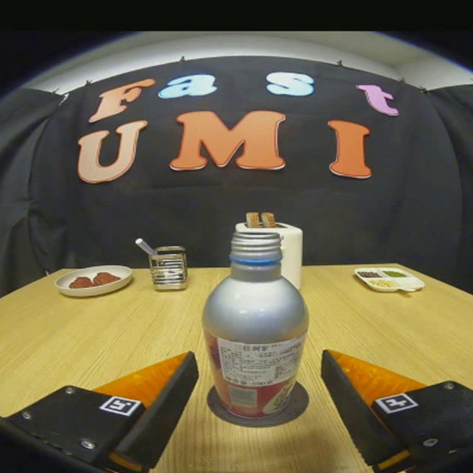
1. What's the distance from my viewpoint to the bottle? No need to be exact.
14 centimeters
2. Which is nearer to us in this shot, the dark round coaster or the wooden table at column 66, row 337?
The dark round coaster
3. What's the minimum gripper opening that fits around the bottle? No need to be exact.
7 centimeters
